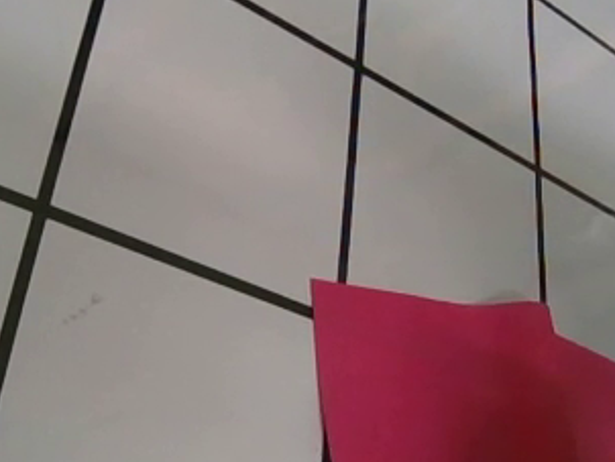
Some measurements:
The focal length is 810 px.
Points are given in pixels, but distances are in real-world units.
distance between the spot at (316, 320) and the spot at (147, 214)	2.5 inches.
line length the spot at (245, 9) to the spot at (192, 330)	4.6 inches.
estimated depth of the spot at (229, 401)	8.6 inches.
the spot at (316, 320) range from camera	9.7 inches.
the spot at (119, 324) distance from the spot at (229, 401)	1.5 inches.
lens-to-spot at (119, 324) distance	8.1 inches.
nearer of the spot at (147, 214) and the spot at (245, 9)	The spot at (147, 214).
